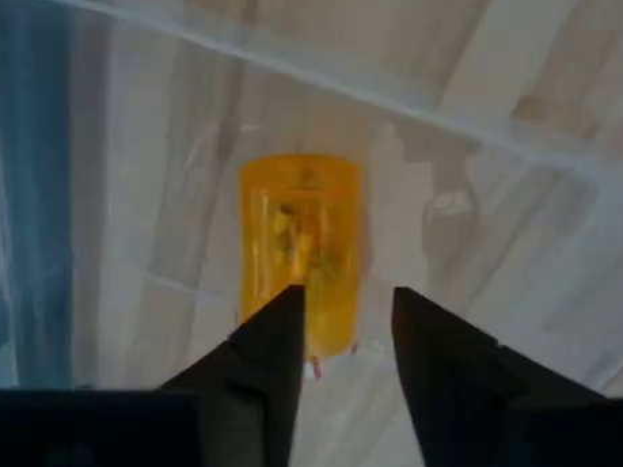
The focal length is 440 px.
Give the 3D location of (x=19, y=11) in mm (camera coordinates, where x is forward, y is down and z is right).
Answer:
(152, -77, -101)

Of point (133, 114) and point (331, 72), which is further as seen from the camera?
point (133, 114)

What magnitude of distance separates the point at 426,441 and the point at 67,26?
169mm

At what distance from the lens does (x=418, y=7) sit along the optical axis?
12.8cm

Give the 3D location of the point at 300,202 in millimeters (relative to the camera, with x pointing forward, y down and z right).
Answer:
(129, -9, -3)

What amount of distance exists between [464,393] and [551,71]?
10.7cm

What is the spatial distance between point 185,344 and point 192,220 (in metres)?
0.08

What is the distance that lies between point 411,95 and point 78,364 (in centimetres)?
23.5

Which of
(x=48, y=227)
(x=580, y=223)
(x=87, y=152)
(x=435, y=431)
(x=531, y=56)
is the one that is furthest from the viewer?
(x=48, y=227)

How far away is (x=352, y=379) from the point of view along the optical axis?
214 millimetres

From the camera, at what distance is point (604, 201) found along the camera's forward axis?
0.476ft

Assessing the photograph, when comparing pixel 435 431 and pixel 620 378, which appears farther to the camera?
pixel 620 378

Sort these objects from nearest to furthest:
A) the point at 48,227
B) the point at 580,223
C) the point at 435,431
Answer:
1. the point at 435,431
2. the point at 580,223
3. the point at 48,227

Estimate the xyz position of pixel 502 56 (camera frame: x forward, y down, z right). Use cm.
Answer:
(13.0, -5.3, 5.7)

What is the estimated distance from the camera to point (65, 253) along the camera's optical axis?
20.7cm

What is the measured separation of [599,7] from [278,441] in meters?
0.14

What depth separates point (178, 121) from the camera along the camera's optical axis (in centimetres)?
16.2

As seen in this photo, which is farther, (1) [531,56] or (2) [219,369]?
(1) [531,56]

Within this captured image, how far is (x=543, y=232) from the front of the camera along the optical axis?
6.11 inches

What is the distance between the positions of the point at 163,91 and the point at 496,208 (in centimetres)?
12.5

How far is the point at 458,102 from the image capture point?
139mm

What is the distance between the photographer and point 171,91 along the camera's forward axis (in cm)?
15.7

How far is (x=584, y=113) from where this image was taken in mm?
133
